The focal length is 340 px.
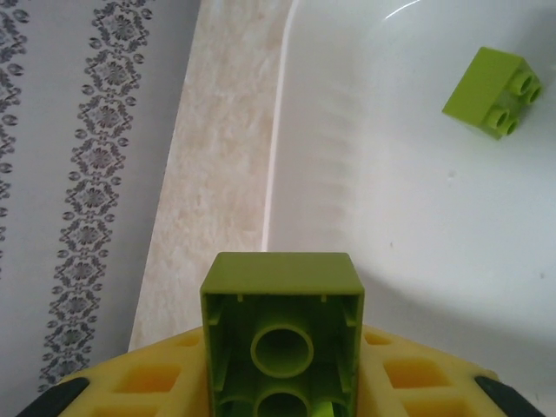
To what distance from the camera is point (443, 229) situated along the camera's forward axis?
0.190 meters

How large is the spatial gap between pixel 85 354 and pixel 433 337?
58.8 centimetres

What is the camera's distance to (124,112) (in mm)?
490

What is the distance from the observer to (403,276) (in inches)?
8.10

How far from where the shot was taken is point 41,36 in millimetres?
406

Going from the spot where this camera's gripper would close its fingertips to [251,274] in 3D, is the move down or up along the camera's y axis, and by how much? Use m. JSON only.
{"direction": "up", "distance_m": 0.022}

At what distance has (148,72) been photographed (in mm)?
492

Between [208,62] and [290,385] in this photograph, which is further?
[208,62]

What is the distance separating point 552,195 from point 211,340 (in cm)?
16.4

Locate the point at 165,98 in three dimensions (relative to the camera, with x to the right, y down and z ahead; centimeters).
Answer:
(-17.1, -17.3, 51.8)

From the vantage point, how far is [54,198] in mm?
470

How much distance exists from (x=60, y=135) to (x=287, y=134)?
15.23 inches

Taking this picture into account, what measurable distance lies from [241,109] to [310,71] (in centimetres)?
14.9

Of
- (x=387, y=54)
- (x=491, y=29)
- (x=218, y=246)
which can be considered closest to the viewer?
(x=491, y=29)

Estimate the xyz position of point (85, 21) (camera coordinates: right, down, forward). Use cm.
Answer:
(-24.3, -24.1, 42.7)

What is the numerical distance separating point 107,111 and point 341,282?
19.76 inches

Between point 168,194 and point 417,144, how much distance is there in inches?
13.90

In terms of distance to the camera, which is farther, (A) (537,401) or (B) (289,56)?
(B) (289,56)

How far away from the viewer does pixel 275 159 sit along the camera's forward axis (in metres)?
0.203

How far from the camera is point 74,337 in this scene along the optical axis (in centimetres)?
55.1

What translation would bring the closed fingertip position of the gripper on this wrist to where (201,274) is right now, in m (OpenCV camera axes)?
(-0.088, 0.036, 0.294)

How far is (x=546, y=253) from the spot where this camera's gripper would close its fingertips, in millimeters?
137

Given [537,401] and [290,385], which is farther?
[537,401]

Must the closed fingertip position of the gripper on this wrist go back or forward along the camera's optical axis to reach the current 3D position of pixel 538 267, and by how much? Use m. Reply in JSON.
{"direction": "forward", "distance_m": 0.063}

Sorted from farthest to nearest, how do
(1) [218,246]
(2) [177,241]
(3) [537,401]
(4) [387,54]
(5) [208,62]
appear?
1. (2) [177,241]
2. (5) [208,62]
3. (1) [218,246]
4. (4) [387,54]
5. (3) [537,401]

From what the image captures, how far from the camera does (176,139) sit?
18.11 inches

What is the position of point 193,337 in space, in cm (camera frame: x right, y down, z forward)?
(-2.0, 3.0, 8.2)
